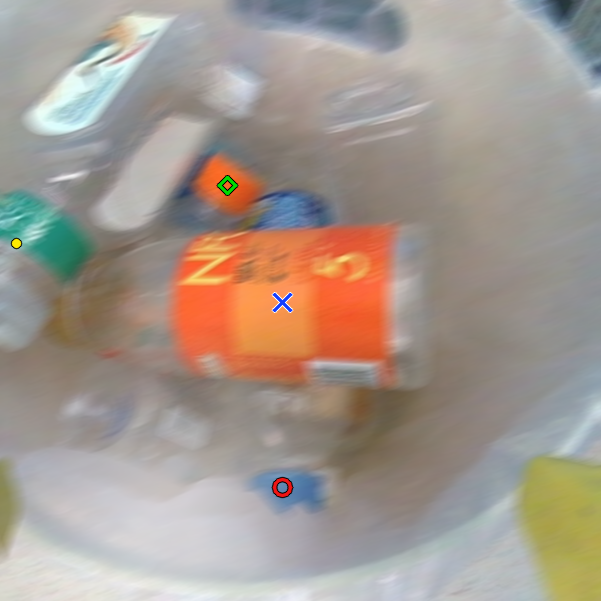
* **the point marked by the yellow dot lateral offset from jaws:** left by 9 centimeters
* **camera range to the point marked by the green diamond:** 24 centimeters
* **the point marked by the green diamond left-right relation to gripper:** left
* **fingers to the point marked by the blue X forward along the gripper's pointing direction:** 8 centimeters
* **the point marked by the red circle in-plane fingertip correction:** right by 1 centimeter, down by 9 centimeters
